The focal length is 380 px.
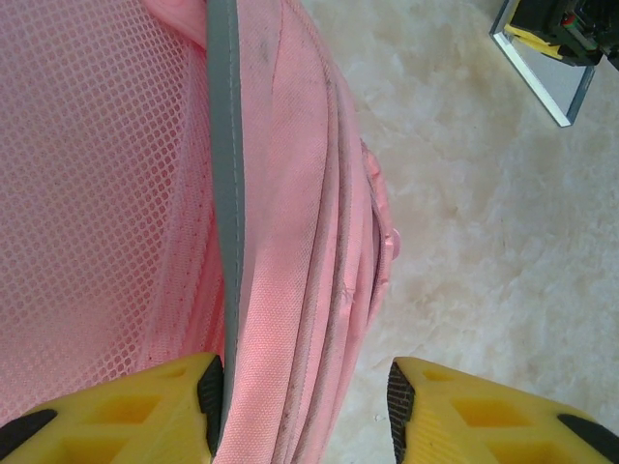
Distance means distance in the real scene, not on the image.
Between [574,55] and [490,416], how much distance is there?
1.170 ft

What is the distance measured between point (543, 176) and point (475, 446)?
0.444 meters

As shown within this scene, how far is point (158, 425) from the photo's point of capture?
6.1 cm

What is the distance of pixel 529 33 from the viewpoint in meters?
0.319

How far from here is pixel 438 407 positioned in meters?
0.067

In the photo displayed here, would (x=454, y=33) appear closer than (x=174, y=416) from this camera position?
No

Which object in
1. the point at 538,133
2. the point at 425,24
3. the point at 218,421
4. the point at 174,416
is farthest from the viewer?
the point at 538,133

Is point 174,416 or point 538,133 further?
point 538,133

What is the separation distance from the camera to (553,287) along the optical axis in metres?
0.433

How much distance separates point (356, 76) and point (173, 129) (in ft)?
0.680

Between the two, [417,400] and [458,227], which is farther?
[458,227]

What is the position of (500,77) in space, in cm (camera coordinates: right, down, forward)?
(19.9, -15.8, 37.9)

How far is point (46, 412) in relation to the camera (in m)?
0.065

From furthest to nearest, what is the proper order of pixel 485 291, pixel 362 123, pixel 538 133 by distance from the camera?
pixel 538 133 > pixel 485 291 > pixel 362 123

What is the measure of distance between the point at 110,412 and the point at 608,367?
630 mm

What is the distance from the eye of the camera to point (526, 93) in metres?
0.400

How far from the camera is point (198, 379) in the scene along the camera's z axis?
0.252 feet

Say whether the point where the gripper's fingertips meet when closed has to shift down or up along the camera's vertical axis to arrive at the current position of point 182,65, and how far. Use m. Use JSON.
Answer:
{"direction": "up", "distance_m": 0.093}

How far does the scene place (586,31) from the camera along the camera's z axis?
11.03 inches

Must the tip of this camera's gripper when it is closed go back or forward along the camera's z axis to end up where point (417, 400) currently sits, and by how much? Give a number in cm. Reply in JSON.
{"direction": "back", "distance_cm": 2.1}

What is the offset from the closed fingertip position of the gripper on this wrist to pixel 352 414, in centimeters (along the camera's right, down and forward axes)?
(3.9, 10.9, 20.8)

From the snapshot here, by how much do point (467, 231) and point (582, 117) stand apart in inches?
9.69

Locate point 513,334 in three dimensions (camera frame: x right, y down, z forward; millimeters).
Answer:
(222, 105, 398)

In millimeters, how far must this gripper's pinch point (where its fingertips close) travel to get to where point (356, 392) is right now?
233

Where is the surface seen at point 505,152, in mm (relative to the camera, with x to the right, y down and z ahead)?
(206, -85, 385)

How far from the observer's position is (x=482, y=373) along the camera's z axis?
0.376m

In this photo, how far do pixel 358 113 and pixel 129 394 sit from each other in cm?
27.0
